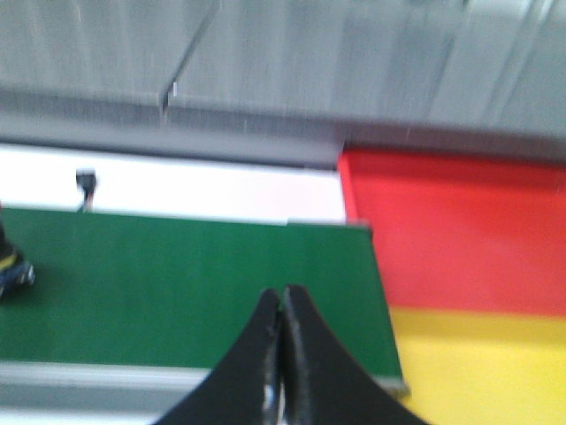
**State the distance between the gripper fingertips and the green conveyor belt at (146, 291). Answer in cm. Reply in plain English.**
Straight-line range from the fingertips to the green conveyor belt: 23.2 cm.

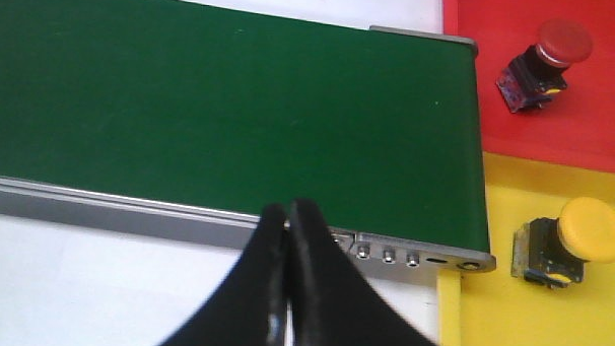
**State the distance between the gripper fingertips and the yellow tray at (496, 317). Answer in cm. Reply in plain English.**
Straight-line range from the fingertips to the yellow tray: 27.2 cm.

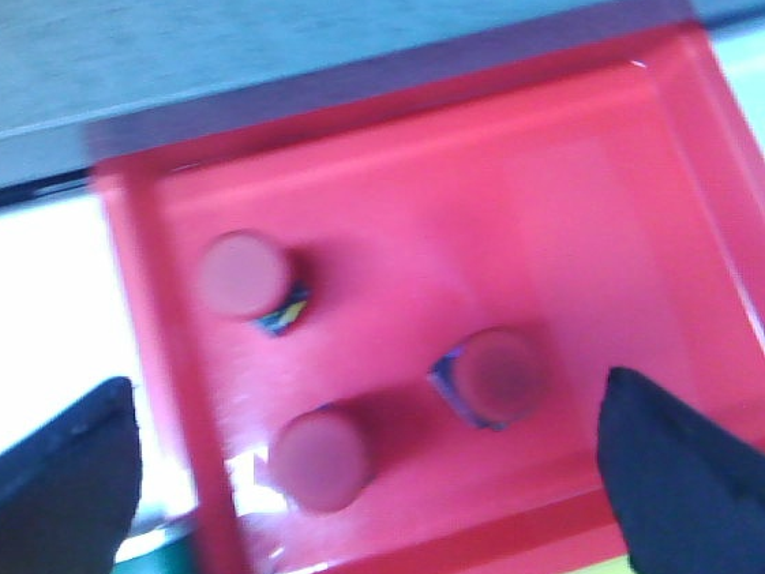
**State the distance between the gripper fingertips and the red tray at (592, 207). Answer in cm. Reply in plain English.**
Straight-line range from the fingertips to the red tray: 27.9 cm.

